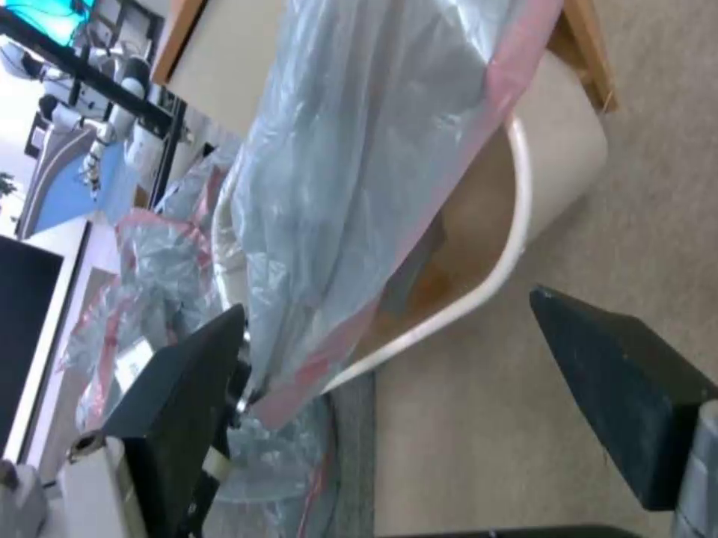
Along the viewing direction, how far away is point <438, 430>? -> ~21.9 in
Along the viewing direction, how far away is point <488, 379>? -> ~20.3 in
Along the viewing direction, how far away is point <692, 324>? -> ~14.6 in
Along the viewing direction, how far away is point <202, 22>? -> ~15.6 in
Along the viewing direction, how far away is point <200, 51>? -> ~16.5 in
